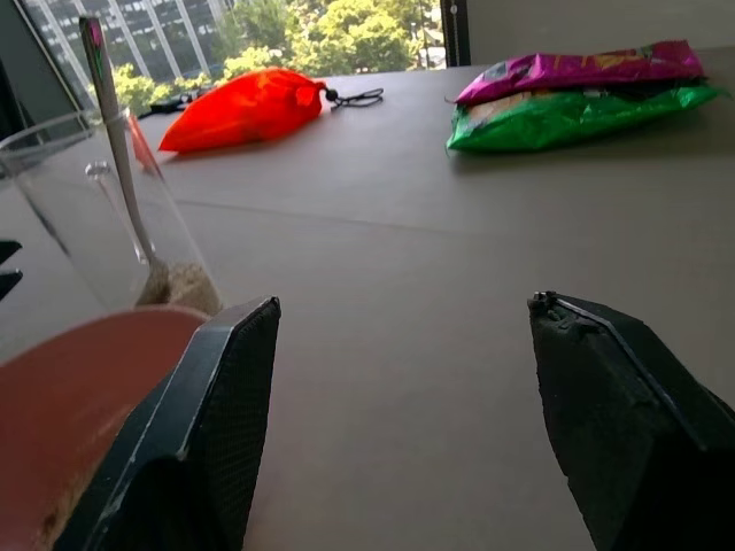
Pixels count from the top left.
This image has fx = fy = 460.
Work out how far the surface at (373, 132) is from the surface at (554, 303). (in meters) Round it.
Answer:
0.45 meters.
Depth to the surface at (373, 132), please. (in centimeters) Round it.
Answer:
50 centimeters.
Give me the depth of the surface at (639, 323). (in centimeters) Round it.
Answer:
7 centimeters.
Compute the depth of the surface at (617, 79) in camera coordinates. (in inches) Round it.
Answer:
14 inches.
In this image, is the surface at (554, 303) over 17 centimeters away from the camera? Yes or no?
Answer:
No.
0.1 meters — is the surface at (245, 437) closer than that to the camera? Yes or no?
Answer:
Yes.
